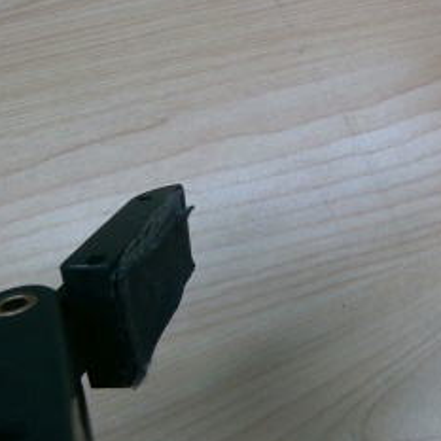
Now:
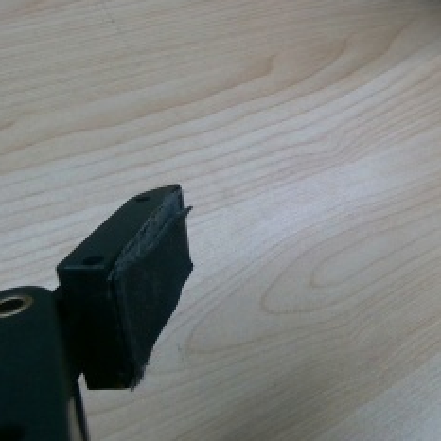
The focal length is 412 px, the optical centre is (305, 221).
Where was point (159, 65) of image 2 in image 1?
[325, 53]
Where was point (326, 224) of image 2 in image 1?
out of view
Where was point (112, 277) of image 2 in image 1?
on the gripper
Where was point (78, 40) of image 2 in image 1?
[233, 13]
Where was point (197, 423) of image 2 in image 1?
out of view
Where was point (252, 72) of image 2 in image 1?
[433, 72]
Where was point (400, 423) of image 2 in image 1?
out of view
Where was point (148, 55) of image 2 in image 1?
[312, 39]
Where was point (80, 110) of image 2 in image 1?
[238, 108]
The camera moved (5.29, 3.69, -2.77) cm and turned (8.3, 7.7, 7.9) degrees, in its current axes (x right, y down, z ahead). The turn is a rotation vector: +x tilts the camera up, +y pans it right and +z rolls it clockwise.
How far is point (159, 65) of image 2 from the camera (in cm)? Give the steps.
Same point in image 1: (325, 53)
Lens distortion: small
With the camera's turn undone = (325, 53) rotated by (-8.3, -7.7, -7.9) degrees = (252, 121)
Parallax in x = 252 - 159 = 93 px
Pixels from centre = 252 - 305 = -53 px
Depth = (focal length * move right - pixels from centre * move ahead) / parallax = (412 * 5.29 - (-53) * (-2.77)) / 93 = (2179.48 - 146.81) / 93 = 2032.67 / 93 = 21.9 cm
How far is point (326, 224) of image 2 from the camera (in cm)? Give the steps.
Same point in image 1: out of view, so can't triangulate
Depth by eye ~ 17.9 cm
